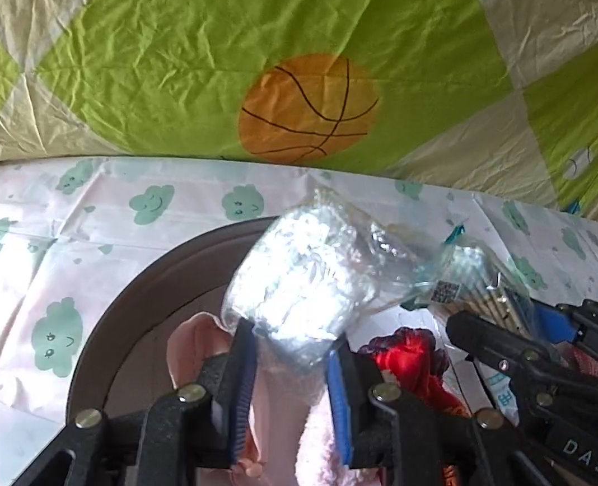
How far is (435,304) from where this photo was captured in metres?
0.15

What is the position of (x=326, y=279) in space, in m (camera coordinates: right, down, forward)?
(0.009, 0.012, 0.112)

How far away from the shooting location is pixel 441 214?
394 millimetres

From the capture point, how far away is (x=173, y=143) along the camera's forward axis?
357 mm

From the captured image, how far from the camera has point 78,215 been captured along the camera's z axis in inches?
11.77

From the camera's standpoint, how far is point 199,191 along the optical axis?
35.7cm

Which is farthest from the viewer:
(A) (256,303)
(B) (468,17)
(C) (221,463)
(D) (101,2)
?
(B) (468,17)

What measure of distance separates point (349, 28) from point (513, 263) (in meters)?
0.31

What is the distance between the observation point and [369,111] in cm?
34.6

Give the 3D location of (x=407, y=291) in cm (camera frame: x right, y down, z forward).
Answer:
(3.7, 1.7, 11.2)

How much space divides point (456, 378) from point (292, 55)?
31.3 cm

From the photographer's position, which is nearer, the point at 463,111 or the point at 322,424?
the point at 322,424

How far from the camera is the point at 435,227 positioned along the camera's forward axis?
0.38 meters

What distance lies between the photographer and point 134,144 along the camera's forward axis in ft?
1.15

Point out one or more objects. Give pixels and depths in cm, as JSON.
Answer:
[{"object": "red pouch", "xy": [412, 358], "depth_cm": 17.5}, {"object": "round metal tin", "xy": [115, 324], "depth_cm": 16.6}, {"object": "fluffy pink sock", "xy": [328, 464], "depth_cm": 12.1}, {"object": "cloud-print sheet", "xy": [37, 251], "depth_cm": 25.3}, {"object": "pink cloth", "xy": [194, 346], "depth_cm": 17.9}]

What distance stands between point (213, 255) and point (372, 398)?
171mm

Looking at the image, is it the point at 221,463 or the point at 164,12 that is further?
the point at 164,12

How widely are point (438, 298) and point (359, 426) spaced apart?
0.10m
